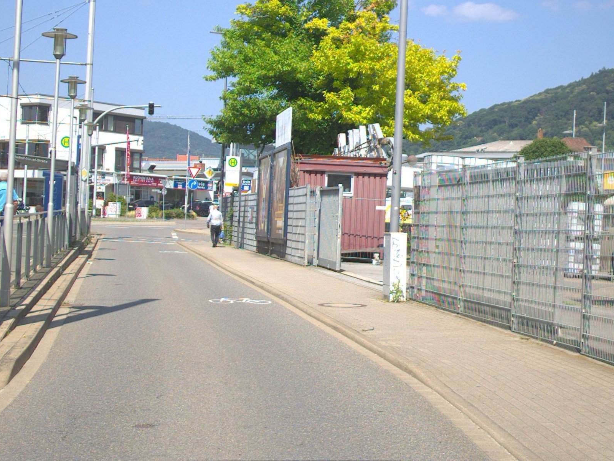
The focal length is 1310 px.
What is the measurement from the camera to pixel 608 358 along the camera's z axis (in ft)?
42.9

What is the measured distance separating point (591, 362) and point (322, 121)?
40082mm

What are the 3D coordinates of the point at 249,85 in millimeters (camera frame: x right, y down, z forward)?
(-2288, -5736, 52354)

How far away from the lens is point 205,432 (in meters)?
8.86

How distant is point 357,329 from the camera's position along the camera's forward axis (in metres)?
16.1

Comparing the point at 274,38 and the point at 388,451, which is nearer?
the point at 388,451

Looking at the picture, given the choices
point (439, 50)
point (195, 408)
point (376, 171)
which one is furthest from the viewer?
point (439, 50)

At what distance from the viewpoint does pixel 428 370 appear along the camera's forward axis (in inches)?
480

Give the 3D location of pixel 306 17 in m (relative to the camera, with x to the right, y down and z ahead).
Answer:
(-0.01, -8.67, 53.87)

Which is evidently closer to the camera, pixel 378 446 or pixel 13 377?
pixel 378 446

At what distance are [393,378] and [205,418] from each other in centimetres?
282

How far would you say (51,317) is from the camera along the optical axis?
1580 centimetres

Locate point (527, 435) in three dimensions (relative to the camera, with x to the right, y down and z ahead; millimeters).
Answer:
(1511, 1395, 9046)

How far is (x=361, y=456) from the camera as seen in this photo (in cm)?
817

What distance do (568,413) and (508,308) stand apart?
266 inches

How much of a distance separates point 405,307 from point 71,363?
8.11m

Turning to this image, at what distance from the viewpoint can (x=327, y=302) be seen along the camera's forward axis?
20.5 meters

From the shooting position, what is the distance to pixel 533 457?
8.23 metres

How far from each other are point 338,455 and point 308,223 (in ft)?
89.6

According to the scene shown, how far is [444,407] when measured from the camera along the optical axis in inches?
407

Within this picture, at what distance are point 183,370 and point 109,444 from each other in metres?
3.50

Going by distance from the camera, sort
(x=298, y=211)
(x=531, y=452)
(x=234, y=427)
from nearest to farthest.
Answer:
(x=531, y=452), (x=234, y=427), (x=298, y=211)
